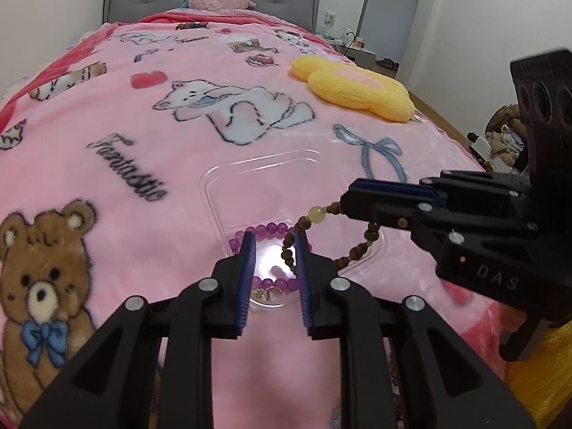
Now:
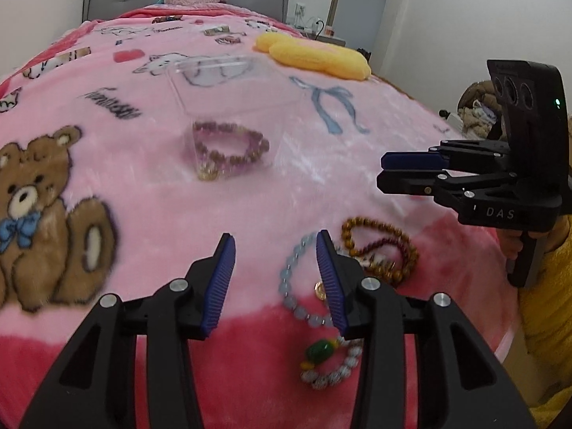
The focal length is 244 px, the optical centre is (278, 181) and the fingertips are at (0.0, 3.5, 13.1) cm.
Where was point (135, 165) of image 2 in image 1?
[170, 284]
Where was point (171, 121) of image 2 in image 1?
[206, 216]
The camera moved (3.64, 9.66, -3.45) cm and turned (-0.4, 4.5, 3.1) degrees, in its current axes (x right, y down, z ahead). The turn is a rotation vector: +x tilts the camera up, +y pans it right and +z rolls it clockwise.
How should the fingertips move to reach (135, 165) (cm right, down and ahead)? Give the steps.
In image 1: (170, 284)
Lens distortion: too large to triangulate
Depth by eye ≈ 18.7 cm
Right of the camera ≈ -12.5 cm
Down from the camera ≈ -1.4 cm
From the fingertips = (right, down, depth) - fingertips = (-12.5, -1.4, 18.7) - (0.0, 3.5, 13.1) = (-12.5, -4.9, 5.6) cm
Would the fingertips close on that exact spot? no
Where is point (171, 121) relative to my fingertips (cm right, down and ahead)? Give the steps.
In image 1: (206, 216)
Lens distortion: noticeable, but triangulation still works here
Corrected for the turn = (206, 216) rotated by (0.4, -4.5, -3.1) degrees = (187, 220)
Shift in y = 220 - 121 = 99 px
Pixels from centre = 220 - 181 = 39 px
Depth = (focal length · move down - pixels from centre · move ahead) / shift = (244 · 9.66 - 39 · (-3.45)) / 99 = (2357.04 - (-134.55)) / 99 = 2491.59 / 99 = 25.2 cm
Right of the camera ≈ -12.1 cm
Down from the camera ≈ -6.9 cm
From the fingertips = (right, down, depth) - fingertips = (-12.1, -6.9, 25.2) - (0.0, 3.5, 13.1) = (-12.1, -10.4, 12.1) cm
Would the fingertips close on that exact spot? no
